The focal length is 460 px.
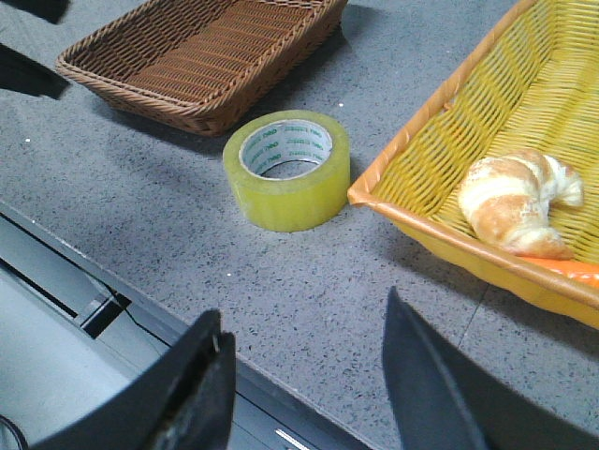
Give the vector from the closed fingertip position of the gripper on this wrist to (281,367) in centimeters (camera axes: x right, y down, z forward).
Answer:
(-1.4, 7.3, 20.1)

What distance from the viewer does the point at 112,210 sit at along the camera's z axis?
1.460ft

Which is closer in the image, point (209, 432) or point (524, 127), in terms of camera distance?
point (209, 432)

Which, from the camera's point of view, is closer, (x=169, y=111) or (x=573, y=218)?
(x=573, y=218)

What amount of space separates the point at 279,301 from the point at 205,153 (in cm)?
20.3

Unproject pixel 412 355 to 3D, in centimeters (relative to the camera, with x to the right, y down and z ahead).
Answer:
(2.2, 2.7, 8.8)

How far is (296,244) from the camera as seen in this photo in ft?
1.275

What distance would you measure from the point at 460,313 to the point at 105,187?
354mm

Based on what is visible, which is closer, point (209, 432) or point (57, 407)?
point (209, 432)

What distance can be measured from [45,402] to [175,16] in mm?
962

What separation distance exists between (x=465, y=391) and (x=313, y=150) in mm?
378

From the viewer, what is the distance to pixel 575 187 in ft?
1.134

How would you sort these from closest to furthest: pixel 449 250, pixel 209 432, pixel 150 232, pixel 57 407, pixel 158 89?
pixel 209 432 → pixel 449 250 → pixel 150 232 → pixel 158 89 → pixel 57 407

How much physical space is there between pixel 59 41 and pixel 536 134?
677 mm

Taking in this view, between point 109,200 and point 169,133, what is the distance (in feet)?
0.348

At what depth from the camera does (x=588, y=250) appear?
1.097ft

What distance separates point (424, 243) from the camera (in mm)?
317

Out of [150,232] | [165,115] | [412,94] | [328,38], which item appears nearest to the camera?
[150,232]

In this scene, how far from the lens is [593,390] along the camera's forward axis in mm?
282

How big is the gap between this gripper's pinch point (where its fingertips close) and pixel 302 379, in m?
0.208

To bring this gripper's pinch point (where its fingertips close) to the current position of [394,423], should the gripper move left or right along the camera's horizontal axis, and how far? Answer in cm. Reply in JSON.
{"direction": "right", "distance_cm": 1.7}

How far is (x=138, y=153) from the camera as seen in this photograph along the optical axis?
50.0 cm

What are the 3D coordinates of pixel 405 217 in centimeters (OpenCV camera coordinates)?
(7.0, 0.2, 29.5)

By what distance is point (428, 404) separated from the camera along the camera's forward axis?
0.071m

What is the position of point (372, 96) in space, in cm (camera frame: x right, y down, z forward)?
(8.4, -13.1, 51.4)

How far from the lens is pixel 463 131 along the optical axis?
408 mm

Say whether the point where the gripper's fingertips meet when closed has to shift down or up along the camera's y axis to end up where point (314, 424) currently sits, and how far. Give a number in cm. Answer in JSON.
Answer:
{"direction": "down", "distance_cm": 10.4}
